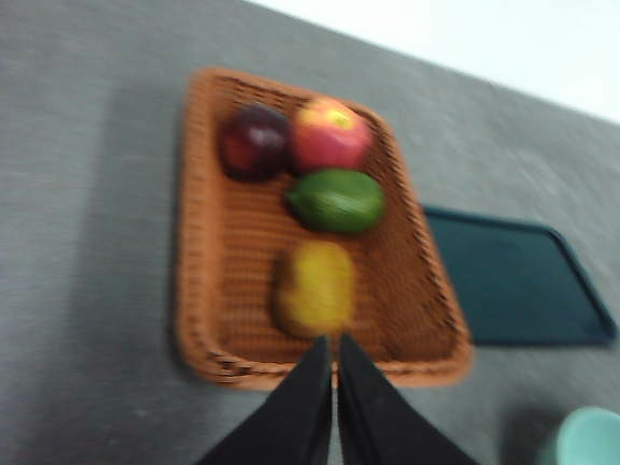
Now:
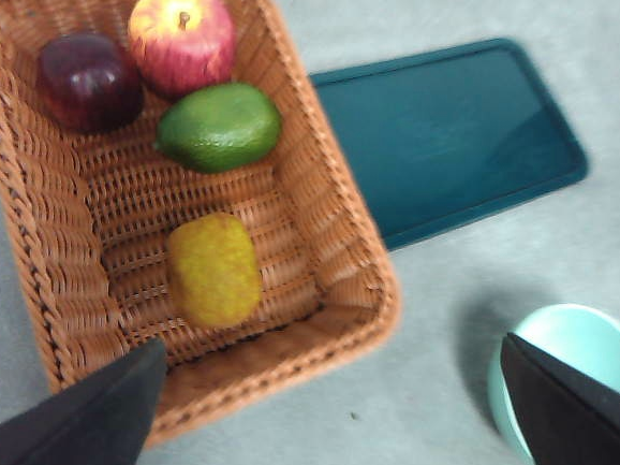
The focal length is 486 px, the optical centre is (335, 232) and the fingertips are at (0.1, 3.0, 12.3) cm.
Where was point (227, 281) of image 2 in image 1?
[331, 291]
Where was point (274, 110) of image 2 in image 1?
[383, 196]
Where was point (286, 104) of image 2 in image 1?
[391, 197]
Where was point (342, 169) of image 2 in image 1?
[430, 247]
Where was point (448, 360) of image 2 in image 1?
[492, 455]
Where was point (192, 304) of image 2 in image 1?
[298, 298]
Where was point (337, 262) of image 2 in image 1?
[411, 320]
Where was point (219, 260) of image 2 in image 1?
[330, 271]
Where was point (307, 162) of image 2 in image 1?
[398, 240]
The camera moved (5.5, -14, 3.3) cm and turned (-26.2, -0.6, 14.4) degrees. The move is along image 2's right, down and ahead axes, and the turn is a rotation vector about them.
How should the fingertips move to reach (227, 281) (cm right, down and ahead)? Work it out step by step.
Match in image 1: (331, 291)
Lens distortion: small
With the camera's turn undone = (331, 291) rotated by (26.2, 0.6, -14.4) degrees = (322, 63)
Shift in y = 63 − 281 = -218 px
Pixels from centre = 63 − 232 = -169 px
Depth = (focal length × move down − pixels from centre × move ahead) ÷ shift = (486 × (-14) − (-169) × 3.3) ÷ (-218) = (-6804 − (-557.7)) ÷ (-218) = -6246.3 ÷ (-218) = 28.7 cm
Right of the camera = (x − centre x) × depth ÷ focal length = (227 − 335) × 28.7 ÷ 486 = -6.4 cm
Down from the camera = (y − centre y) × depth ÷ focal length = (281 − 232) × 28.7 ÷ 486 = 2.9 cm
From the fingertips = (right, down, depth) − fingertips = (-6.4, 2.9, 28.7) − (0.1, 3.0, 12.3) = (-6.5, -0.1, 16.4) cm
Between the fingers? no
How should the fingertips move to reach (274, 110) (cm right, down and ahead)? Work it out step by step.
Match in image 1: (383, 196)
Lens distortion: small
With the camera's turn undone = (383, 196) rotated by (26.2, 0.6, -14.4) degrees = (353, -65)
Shift in y = -65 − 110 = -175 px
Pixels from centre = -65 − 232 = -297 px
Depth = (focal length × move down − pixels from centre × move ahead) ÷ shift = (486 × (-14) − (-297) × 3.3) ÷ (-175) = (-6804 − (-980.1)) ÷ (-175) = -5823.9 ÷ (-175) = 33.3 cm
Right of the camera = (x − centre x) × depth ÷ focal length = (274 − 335) × 33.3 ÷ 486 = -4.2 cm
Down from the camera = (y − centre y) × depth ÷ focal length = (110 − 232) × 33.3 ÷ 486 = -8.4 cm
From the fingertips = (right, down, depth) − fingertips = (-4.2, -8.4, 33.3) − (0.1, 3.0, 12.3) = (-4.3, -11.4, 21.0) cm
Between the fingers? no
